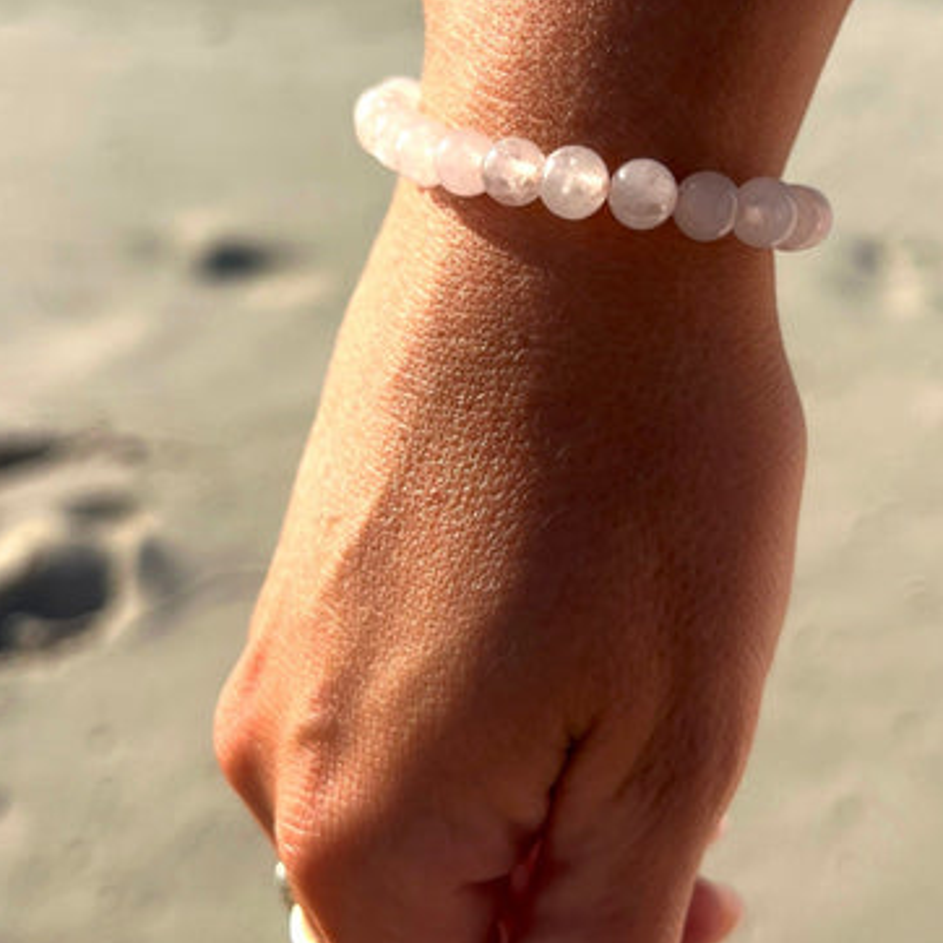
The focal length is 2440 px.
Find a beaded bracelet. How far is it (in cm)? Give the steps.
Pixel: (579, 178)
Opposite edges: (355, 126), (829, 230)
Apparent size = √((829 − 355)² + (230 − 126)²) = 485 px
True size ≈ 6.5 cm
Depth = focal length × true size ÷ apparent size = 2440 × 6.5 ÷ 485 = 32.7 cm
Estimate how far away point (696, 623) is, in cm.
33.2
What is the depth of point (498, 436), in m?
0.329
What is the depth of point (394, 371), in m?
0.341
